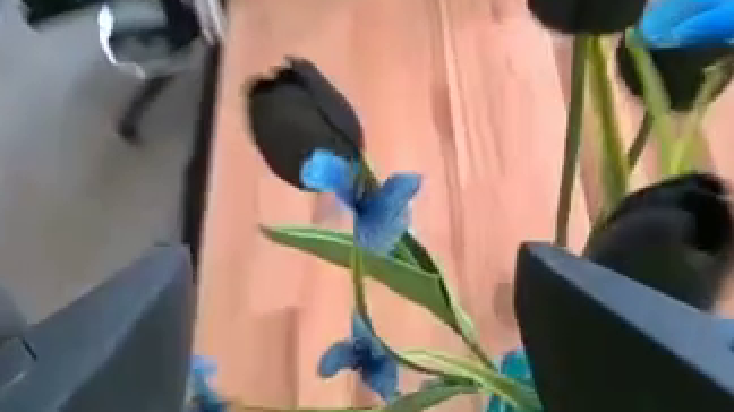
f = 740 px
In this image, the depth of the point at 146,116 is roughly 1981 mm.
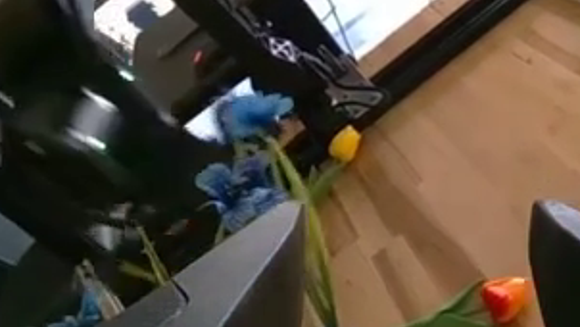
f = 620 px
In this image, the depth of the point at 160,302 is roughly 72 mm.
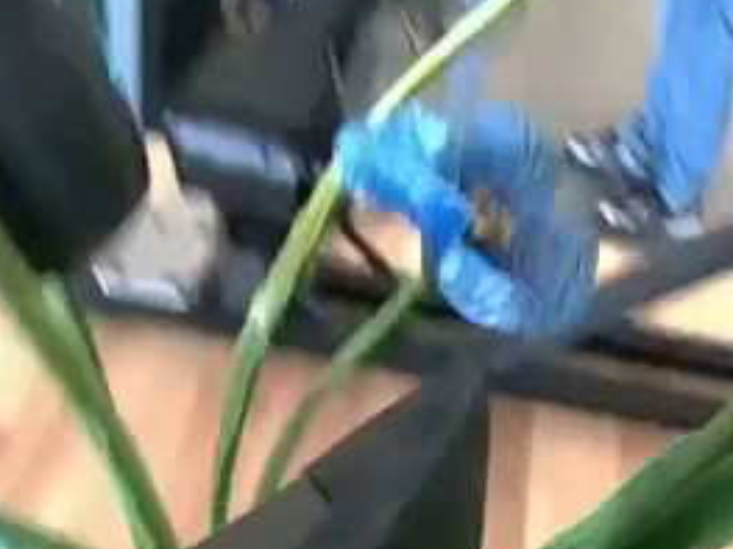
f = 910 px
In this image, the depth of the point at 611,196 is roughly 2455 mm.
